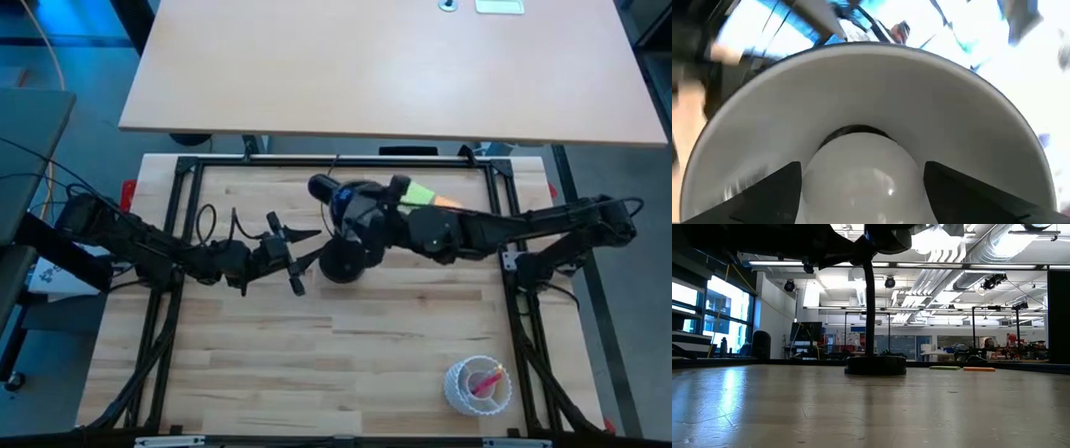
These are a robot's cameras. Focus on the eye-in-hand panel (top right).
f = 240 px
<question>What left/right and up/down correction puts the lightbulb at pixel <861, 189> dead ahead of the jaws? Report lengths in centimetres. Number only. Positive means right and up.</question>
<answer>-0.3, -0.4</answer>
